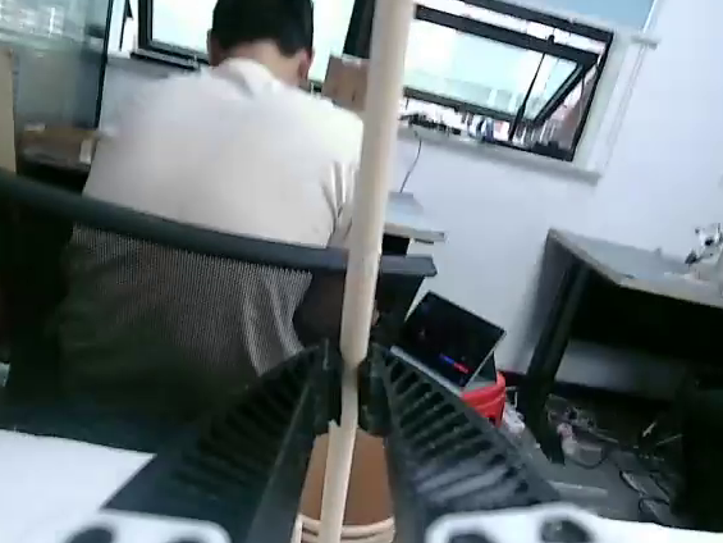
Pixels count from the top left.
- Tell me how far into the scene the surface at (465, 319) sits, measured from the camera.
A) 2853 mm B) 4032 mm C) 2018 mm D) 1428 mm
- D
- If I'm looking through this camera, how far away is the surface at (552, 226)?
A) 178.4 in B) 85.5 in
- B
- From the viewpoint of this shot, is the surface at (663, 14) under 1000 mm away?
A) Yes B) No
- B
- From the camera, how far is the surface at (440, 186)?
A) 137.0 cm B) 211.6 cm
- B
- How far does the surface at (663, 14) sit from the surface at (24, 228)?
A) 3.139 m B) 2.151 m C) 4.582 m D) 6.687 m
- B
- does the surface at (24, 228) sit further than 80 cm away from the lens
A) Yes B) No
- B
